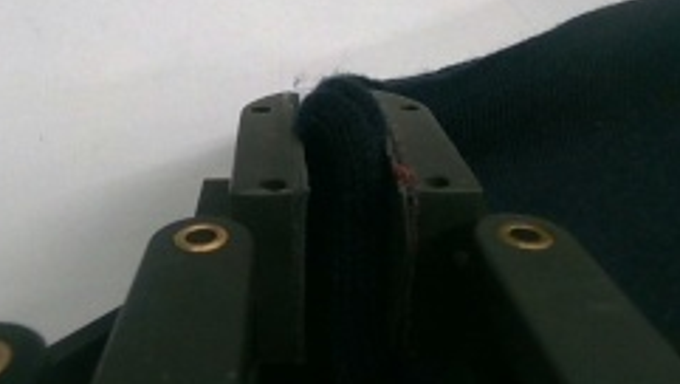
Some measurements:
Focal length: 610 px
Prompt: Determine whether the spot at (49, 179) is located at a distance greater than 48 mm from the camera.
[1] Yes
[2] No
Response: 1

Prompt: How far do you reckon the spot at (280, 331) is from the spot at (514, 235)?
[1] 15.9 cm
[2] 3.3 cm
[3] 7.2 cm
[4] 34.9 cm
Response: 2

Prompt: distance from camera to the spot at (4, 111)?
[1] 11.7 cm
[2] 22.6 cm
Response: 1

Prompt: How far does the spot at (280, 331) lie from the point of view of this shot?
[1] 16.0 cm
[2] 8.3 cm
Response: 2

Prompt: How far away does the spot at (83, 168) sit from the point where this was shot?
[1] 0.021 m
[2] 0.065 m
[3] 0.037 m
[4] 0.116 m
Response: 4

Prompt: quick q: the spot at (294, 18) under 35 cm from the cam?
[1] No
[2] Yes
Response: 2

